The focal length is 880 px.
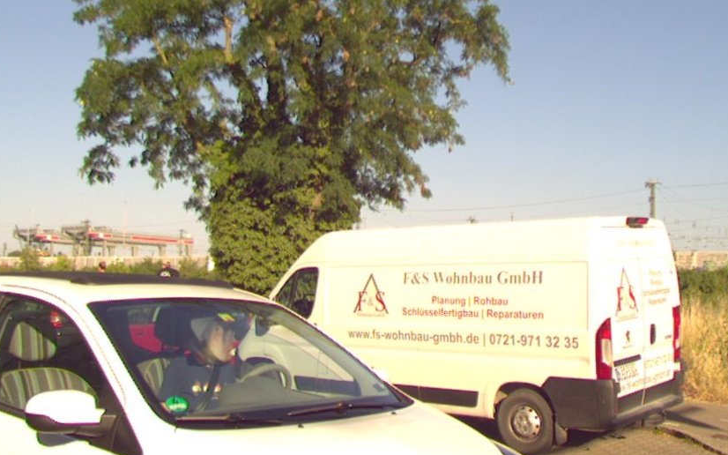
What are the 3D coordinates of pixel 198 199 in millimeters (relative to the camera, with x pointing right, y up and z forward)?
(-4510, 738, 23924)

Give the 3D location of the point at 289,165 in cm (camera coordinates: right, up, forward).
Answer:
(-165, 135, 1959)

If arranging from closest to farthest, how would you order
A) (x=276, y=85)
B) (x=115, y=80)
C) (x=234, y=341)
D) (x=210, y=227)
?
(x=234, y=341), (x=115, y=80), (x=276, y=85), (x=210, y=227)

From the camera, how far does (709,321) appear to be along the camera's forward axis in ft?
45.8

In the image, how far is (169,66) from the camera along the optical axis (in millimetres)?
23012

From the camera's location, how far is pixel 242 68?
21.1 metres

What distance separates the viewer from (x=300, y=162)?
19.8m

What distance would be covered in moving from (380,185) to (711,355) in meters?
12.1

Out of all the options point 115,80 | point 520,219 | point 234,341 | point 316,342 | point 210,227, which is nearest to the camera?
point 316,342

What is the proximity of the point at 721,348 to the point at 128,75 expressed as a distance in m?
14.4

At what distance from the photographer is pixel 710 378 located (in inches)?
500

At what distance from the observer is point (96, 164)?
73.1 ft

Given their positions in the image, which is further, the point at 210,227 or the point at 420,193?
the point at 210,227

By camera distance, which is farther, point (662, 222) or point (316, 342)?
point (662, 222)

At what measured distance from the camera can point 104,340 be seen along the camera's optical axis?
17.5 ft

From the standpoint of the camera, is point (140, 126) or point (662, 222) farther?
point (140, 126)

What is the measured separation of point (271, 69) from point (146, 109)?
129 inches

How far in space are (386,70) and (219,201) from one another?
5355 mm

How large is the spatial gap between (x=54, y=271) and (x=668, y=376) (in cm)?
759

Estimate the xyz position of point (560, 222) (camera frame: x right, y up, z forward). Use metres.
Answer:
(2.03, 0.05, 9.10)

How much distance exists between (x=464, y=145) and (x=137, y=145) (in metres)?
8.71

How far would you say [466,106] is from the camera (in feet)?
82.2

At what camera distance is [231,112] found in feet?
81.3
